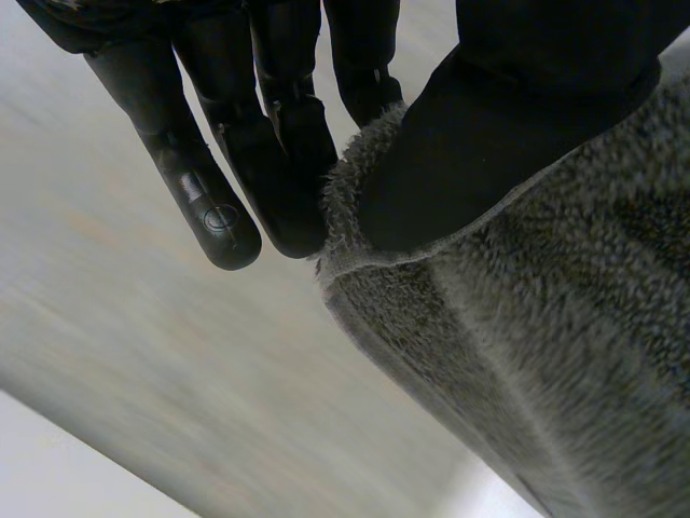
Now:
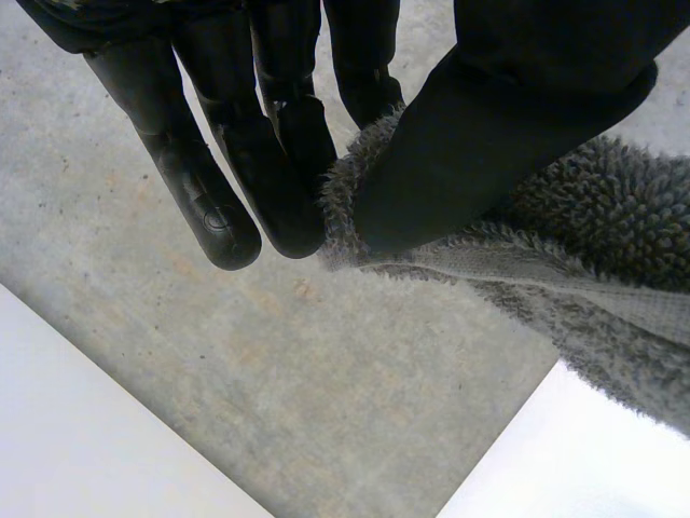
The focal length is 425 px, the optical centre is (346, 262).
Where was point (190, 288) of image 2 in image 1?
[48, 224]
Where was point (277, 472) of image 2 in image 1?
[201, 453]
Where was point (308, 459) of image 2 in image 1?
[240, 430]
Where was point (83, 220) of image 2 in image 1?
out of view
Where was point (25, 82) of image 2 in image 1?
out of view
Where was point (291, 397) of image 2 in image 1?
[209, 355]
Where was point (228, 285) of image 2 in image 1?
[103, 215]
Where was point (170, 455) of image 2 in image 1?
[40, 455]
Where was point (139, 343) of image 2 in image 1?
out of view
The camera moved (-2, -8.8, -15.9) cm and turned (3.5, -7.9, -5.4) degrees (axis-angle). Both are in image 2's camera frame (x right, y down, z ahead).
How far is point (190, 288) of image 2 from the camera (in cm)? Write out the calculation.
In image 1: (48, 224)
Lens distortion: small
With the camera's turn undone = (48, 224) rotated by (-3.5, 7.9, 5.4) degrees = (133, 229)
Parallax in y = 229 - 288 = -59 px
Pixels from centre = 229 - 262 = -33 px
Depth = (focal length * move down - pixels from centre * move ahead) / parallax = (425 * (-8.8) - (-33) * (-15.9)) / (-59) = (-3740 - 524.7) / (-59) = -4264.7 / (-59) = 72.3 cm
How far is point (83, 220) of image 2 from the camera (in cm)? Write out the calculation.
In image 1: out of view, so can't triangulate
Depth ~ 72.1 cm
